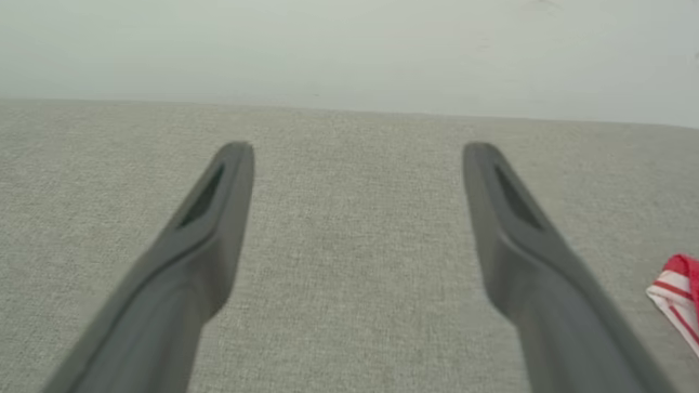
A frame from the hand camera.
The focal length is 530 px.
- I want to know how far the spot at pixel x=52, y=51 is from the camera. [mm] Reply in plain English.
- The spot at pixel x=52, y=51 appears at a camera distance of 690 millimetres.
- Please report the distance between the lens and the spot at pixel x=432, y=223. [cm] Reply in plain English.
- Relative to the camera, the spot at pixel x=432, y=223 sits at a depth of 36.1 centimetres.
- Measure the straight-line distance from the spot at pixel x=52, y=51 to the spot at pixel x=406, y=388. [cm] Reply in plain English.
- distance from the spot at pixel x=52, y=51 to the spot at pixel x=406, y=388 is roughly 66.4 centimetres
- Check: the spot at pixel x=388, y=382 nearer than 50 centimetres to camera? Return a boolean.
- True
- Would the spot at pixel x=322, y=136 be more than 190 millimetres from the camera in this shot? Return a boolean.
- True
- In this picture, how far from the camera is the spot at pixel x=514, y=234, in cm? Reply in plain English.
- The spot at pixel x=514, y=234 is at a depth of 8.3 centimetres.
